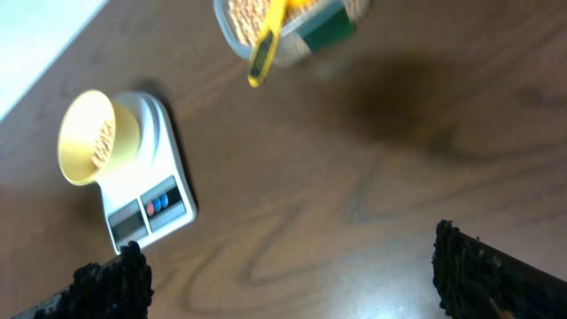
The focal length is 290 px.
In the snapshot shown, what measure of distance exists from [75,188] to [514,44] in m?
0.628

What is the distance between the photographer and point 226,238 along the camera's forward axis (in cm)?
33.6

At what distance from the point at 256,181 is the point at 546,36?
0.286m

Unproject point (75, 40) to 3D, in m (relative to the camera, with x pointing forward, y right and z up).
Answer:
(0.580, -0.418, 0.240)

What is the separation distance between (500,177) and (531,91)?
72 millimetres

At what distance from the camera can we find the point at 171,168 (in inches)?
14.33

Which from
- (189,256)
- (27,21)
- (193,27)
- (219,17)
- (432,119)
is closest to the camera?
(432,119)

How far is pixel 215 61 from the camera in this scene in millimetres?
387

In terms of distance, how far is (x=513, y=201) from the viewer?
21.9 centimetres

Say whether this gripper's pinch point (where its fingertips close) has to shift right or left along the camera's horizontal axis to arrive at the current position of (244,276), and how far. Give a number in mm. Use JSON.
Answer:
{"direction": "left", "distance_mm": 40}

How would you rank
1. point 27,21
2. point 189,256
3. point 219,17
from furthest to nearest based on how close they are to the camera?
1. point 27,21
2. point 189,256
3. point 219,17

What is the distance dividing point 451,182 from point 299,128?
0.154 metres

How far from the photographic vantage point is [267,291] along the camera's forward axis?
30.2 cm

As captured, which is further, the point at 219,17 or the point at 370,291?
the point at 219,17

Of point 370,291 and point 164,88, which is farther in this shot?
point 164,88

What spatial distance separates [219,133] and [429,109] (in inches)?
9.36

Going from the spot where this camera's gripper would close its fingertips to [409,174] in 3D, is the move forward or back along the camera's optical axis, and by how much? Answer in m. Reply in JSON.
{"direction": "forward", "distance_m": 0.161}

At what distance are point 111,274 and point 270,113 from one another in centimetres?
27.0

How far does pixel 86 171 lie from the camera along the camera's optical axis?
37.9cm

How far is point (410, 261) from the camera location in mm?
245

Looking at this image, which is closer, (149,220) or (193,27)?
(149,220)

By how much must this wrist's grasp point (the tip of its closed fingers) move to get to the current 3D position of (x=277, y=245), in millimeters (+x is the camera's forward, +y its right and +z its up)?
(210, -3, -58)

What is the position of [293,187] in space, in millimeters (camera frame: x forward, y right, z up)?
(307, 14, -31)

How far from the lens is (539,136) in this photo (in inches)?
8.56

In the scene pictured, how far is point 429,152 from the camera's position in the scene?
0.251m

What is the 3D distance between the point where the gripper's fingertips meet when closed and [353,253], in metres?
0.194

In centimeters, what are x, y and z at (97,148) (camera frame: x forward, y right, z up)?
(39.4, -25.4, 1.3)
